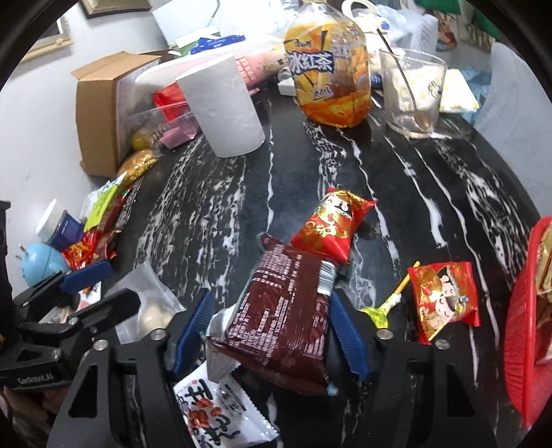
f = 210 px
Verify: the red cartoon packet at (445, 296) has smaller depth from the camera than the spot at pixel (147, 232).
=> yes
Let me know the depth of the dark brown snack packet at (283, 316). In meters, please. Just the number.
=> 0.096
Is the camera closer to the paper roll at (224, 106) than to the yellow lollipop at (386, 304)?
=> no
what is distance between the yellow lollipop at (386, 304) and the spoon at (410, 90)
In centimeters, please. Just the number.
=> 22.3
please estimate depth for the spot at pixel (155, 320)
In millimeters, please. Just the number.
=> 150
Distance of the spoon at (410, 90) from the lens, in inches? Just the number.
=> 6.1
